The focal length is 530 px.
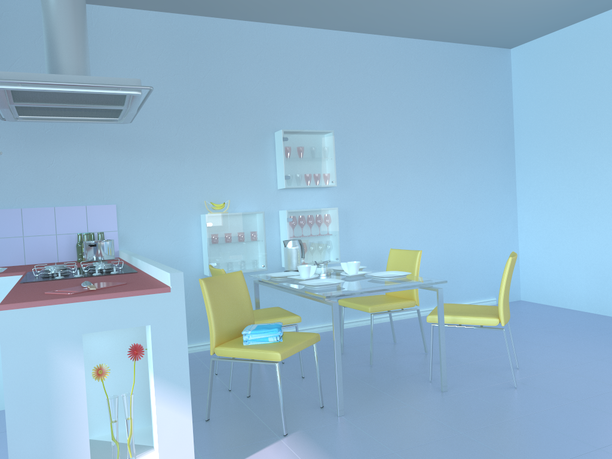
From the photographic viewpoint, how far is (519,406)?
258cm

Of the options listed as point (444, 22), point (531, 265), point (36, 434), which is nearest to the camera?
point (36, 434)

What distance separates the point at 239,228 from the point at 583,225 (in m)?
2.97

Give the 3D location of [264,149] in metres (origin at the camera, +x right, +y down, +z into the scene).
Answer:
(-0.33, -0.63, 4.17)

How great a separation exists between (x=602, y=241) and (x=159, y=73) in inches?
149

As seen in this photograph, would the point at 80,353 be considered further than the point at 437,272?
No

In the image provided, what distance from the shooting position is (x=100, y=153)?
3.67m

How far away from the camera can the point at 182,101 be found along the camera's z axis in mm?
3908

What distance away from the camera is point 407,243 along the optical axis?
4744 mm

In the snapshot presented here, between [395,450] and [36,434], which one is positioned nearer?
[36,434]

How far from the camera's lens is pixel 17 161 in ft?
11.4

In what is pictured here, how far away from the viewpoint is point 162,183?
12.6 feet

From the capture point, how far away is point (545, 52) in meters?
4.85

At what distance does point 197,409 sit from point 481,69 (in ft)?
13.4

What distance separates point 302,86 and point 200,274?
1.71m

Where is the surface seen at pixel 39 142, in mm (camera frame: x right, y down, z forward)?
(-1770, -577, 3516)

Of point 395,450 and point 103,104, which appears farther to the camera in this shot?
point 103,104

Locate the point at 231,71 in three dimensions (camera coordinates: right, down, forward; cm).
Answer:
(-57, -121, 406)

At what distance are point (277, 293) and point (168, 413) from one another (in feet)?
7.59

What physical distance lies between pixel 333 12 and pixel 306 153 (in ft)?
3.54

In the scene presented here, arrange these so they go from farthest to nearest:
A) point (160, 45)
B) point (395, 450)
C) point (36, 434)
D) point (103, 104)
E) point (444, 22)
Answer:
point (444, 22) > point (160, 45) > point (103, 104) > point (395, 450) > point (36, 434)

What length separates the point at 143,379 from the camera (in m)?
2.23

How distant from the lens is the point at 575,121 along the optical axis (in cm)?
460
